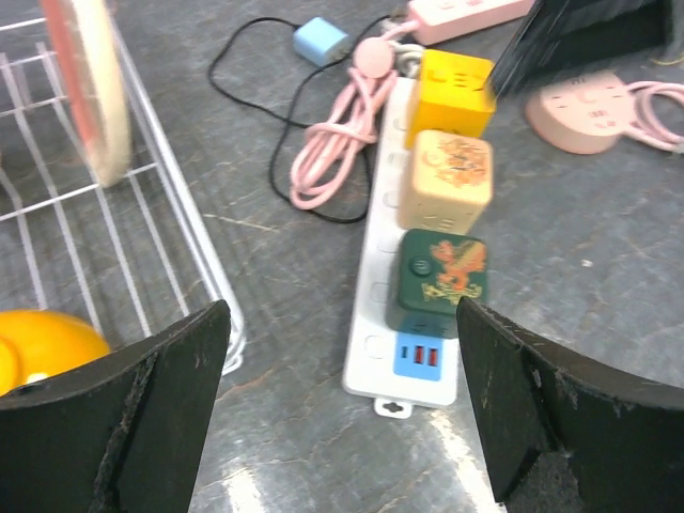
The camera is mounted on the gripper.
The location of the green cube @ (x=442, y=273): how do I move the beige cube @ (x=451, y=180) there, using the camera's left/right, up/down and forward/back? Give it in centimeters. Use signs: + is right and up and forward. (-1.2, -6.3, -2.8)
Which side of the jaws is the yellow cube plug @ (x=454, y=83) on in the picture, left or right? right
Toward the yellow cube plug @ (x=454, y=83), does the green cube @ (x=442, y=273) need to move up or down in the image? up
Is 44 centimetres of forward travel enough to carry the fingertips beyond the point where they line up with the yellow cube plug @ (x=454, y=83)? Yes
